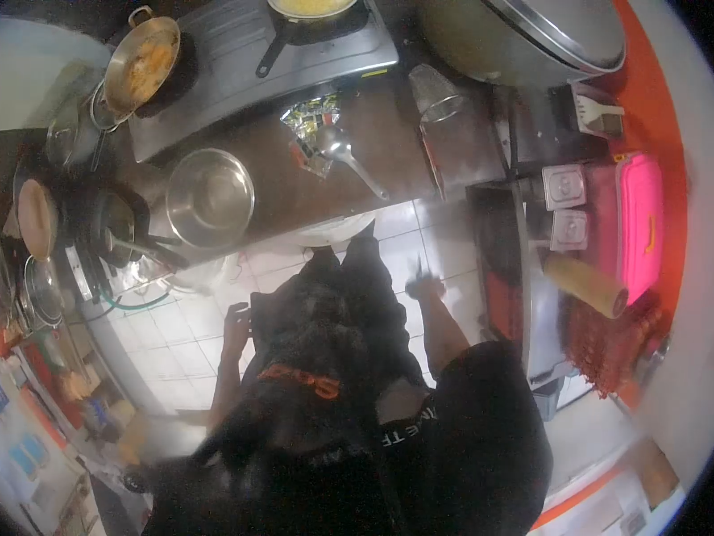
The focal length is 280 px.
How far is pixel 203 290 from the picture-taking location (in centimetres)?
99.0

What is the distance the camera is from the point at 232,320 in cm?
56.6

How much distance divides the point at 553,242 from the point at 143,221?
1.19m

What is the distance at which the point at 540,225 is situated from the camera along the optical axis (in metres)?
0.68

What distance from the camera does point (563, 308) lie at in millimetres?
733

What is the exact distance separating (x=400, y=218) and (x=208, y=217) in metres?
0.92

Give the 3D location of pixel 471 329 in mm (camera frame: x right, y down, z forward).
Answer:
(644, 344, 1416)

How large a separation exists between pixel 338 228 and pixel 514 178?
1.888ft

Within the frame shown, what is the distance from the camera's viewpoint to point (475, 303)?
4.486 ft

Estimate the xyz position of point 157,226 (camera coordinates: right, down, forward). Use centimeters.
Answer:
(-59.7, -12.2, 66.0)

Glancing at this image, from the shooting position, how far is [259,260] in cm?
135.5

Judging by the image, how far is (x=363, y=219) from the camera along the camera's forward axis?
36.29 inches

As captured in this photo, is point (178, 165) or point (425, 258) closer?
point (178, 165)

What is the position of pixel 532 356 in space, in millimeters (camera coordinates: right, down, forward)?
(646, 322, 821)

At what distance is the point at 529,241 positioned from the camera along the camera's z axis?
2.340 feet

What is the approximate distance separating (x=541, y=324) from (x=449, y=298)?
68.6 centimetres

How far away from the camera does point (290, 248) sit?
53.65 inches

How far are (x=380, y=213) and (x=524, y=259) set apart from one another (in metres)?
0.74

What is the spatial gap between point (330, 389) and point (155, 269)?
0.77 meters
